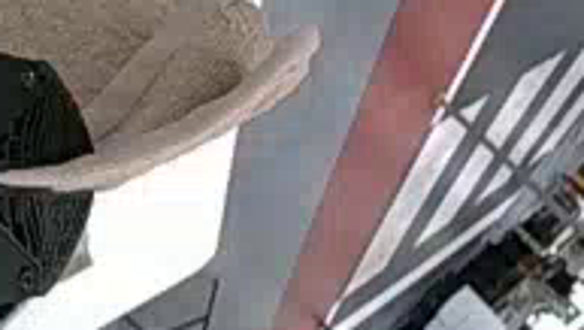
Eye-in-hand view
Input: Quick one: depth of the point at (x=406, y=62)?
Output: 3.098 meters.
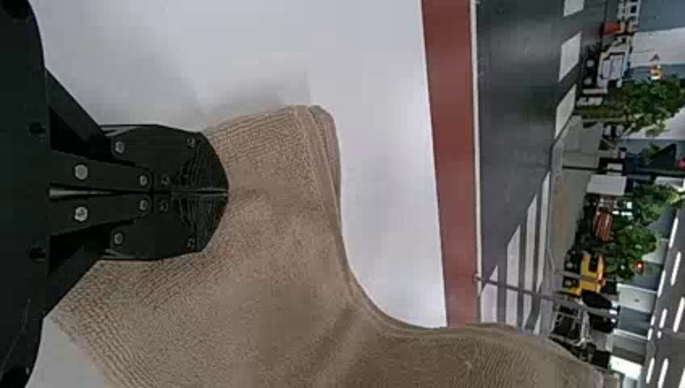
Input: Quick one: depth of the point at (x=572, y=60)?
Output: 6.448 meters.
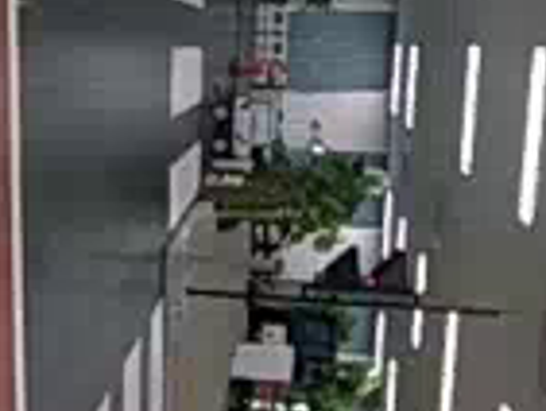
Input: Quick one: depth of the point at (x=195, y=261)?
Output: 7.981 meters.
